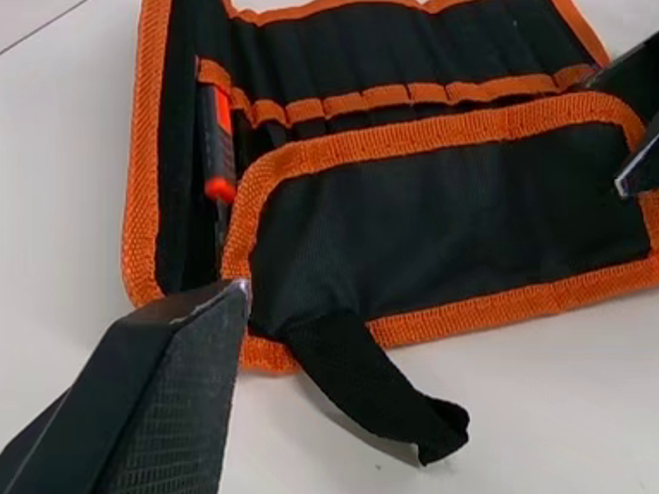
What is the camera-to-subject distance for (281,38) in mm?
259

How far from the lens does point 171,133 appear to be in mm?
195

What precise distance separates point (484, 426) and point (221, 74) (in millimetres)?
137

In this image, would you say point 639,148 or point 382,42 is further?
point 382,42

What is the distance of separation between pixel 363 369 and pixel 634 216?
3.76 inches

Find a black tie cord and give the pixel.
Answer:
(370, 398)

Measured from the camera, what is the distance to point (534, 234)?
0.200 meters

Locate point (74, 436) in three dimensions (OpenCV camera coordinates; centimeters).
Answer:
(-2.3, 1.7, 6.4)

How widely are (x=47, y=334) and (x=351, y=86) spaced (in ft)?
0.409

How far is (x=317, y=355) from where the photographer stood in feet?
0.597

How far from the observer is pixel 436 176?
203 mm

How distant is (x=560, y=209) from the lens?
0.200m

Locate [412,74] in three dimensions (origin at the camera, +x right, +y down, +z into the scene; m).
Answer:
(0.030, -0.062, 0.242)

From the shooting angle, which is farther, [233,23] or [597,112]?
[233,23]

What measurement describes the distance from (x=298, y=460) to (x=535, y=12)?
0.666 feet

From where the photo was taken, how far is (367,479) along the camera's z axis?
0.171 meters

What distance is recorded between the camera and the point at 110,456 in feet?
0.202
